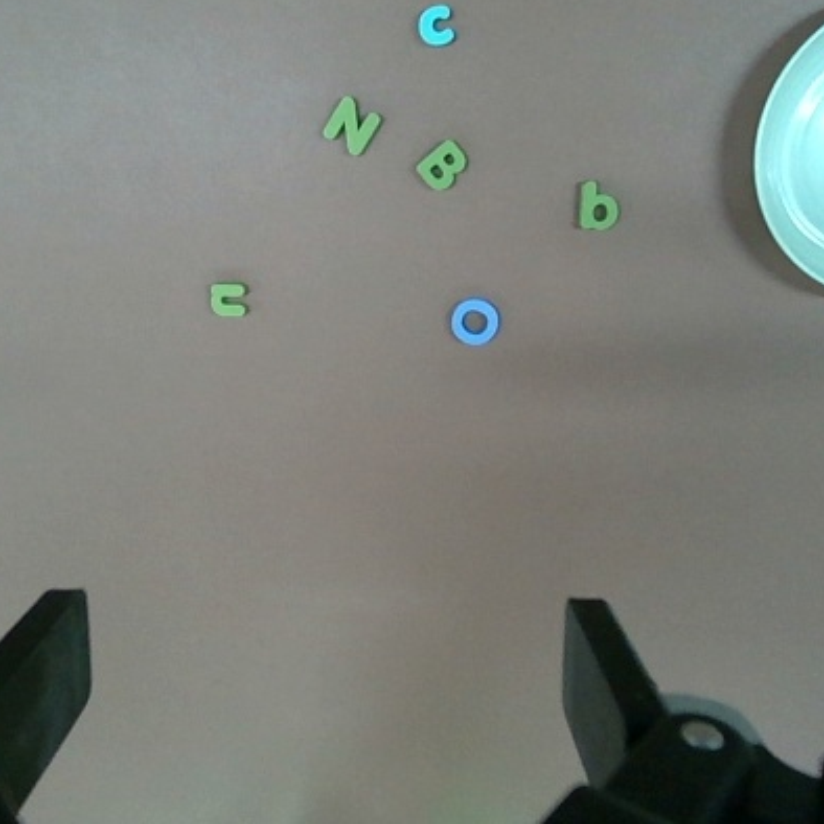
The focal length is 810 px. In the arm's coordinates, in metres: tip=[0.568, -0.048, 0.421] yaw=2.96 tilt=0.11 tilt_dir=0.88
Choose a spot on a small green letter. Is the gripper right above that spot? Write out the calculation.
Small green letter: pixel (444, 164)
Going straight down, the gripper lands at: (397, 306)
Error right in the picture ≈ 0.034 m
Error up in the picture ≈ 0.100 m
Picture right, in the arm's axes = (cos(yaw), sin(yaw)) = (cos(2.96), sin(2.96)) = (-0.984, 0.181)
Picture up, in the arm's axes = (-sin(yaw), cos(yaw)) = (-0.181, -0.984)
Move = error right · picture right + error up · picture up = 0.034 · (-0.984, 0.181) + 0.100 · (-0.181, -0.984) = (-0.052, -0.092) m
Target = tip + move = (0.568, -0.048) + (-0.052, -0.092) = (0.516, -0.140) m
Distance to move = √((-0.052)² + (-0.092)²) = 0.106 m
Lined up (within 0.02 m)? 0.106 ≥ 0.02, so no
